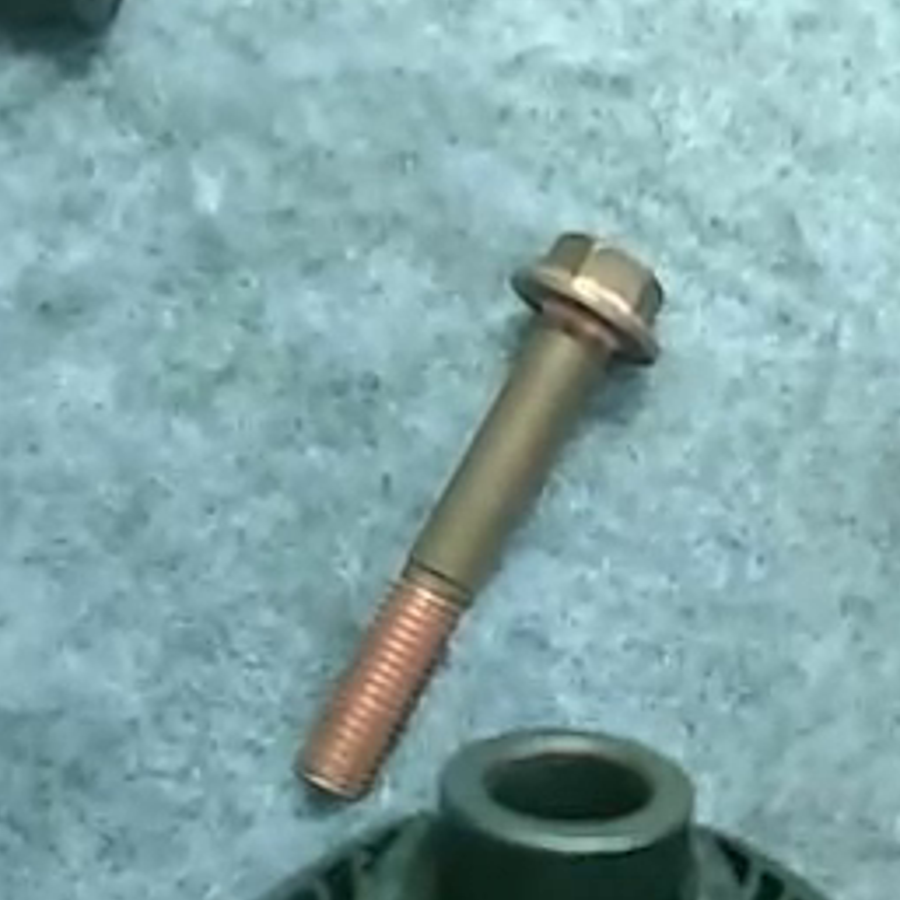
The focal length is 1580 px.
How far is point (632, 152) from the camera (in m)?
0.210
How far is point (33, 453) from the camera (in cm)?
20.2
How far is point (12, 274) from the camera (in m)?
0.205
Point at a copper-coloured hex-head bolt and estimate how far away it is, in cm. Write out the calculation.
Pixel: (593, 299)
Edges: (308, 734), (627, 252)
Size in the image = √((627 − 308)² + (734 − 252)²) = 578 px
Physical size ≈ 7.2 cm
Depth = focal length × physical size ÷ size in the image = 1580 × 7.2 ÷ 578 = 19.7 cm
